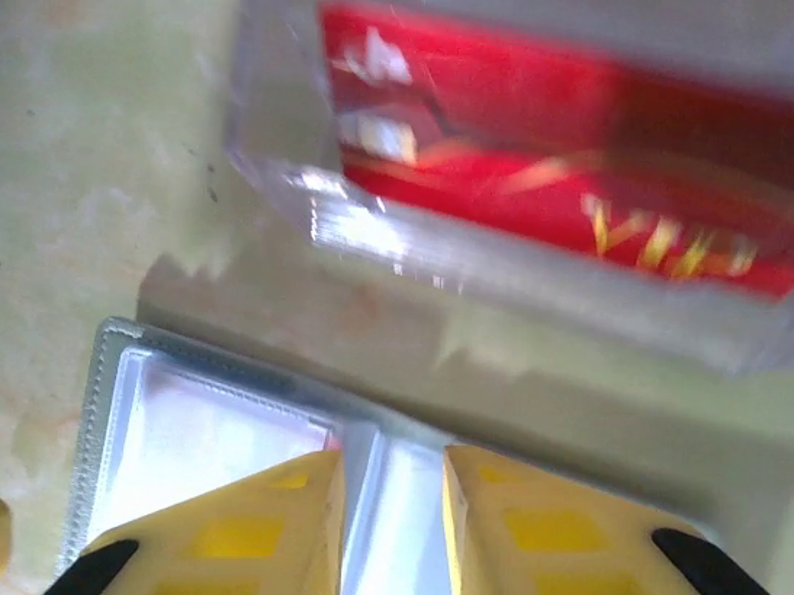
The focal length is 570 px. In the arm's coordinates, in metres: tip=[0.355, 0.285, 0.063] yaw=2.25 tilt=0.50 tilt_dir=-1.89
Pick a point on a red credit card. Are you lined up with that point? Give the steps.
Red credit card: at (590, 153)
Going straight down, the gripper lands at: (446, 400)
Error right in the picture ≈ 0.033 m
Error up in the picture ≈ 0.052 m
Picture right, in the arm's axes = (cos(yaw), sin(yaw)) = (cos(2.25), sin(2.25)) = (-0.628, 0.778)
Picture up, in the arm's axes = (-sin(yaw), cos(yaw)) = (-0.778, -0.628)
Move = error right × picture right + error up × picture up = 0.033 × (-0.628, 0.778) + 0.052 × (-0.778, -0.628) = (-0.061, -0.007) m
New position = tip + move = (0.355, 0.285) + (-0.061, -0.007) = (0.294, 0.278) m
Length of the move = √((-0.061)² + (-0.007)²) = 0.061 m
Lined up (within 0.02 m)? 0.061 ≥ 0.02, so no
